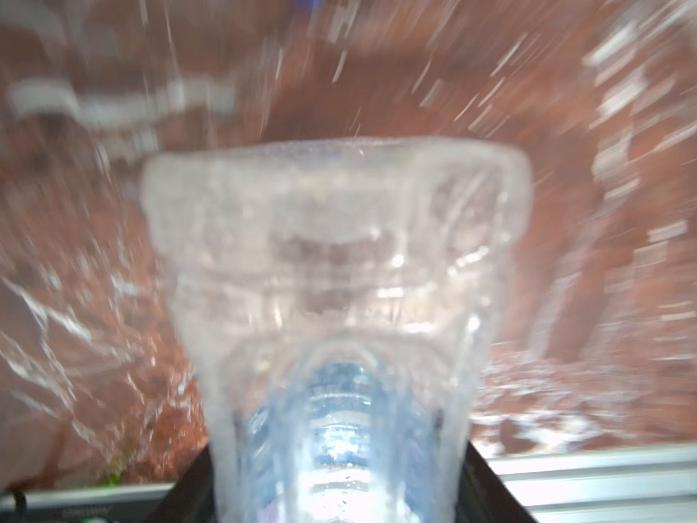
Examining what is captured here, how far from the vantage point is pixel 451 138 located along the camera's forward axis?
6.35 inches

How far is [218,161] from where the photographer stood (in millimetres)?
157

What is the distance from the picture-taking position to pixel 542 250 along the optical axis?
0.18 m

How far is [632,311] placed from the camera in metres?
0.19

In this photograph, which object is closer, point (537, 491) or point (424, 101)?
point (424, 101)

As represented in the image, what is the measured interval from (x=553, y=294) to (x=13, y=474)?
38.1 centimetres

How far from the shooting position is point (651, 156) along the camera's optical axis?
0.556 feet

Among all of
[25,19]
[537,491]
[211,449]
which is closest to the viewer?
[211,449]

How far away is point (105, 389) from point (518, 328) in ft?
0.88

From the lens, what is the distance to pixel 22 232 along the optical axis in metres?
0.16

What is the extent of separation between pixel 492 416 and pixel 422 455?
0.500ft

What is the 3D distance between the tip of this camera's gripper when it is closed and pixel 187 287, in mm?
126

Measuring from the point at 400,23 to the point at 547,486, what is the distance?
30.2 centimetres

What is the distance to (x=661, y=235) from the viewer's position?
0.594 feet

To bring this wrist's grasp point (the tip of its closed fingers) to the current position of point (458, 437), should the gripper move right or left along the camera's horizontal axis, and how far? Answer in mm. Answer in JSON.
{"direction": "right", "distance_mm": 31}

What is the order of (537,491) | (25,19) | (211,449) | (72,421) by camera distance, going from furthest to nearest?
(537,491) → (72,421) → (25,19) → (211,449)

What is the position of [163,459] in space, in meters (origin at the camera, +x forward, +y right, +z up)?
(0.200, -0.129, -0.129)

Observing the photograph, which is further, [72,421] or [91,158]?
[72,421]

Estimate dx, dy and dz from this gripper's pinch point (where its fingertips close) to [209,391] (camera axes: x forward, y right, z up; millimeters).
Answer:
(95, -87, -29)

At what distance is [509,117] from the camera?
0.16 m

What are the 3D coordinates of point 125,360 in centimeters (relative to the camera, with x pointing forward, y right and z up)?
(18.1, -14.2, -5.9)

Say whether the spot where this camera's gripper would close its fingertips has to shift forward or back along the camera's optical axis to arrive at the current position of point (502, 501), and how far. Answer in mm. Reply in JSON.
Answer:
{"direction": "back", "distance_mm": 33}

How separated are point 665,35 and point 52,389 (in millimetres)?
401

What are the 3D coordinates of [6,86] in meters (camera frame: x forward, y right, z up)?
(0.142, -0.173, 0.083)

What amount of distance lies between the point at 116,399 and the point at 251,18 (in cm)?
22.7

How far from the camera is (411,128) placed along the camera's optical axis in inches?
6.25

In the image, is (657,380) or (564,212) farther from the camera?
(657,380)
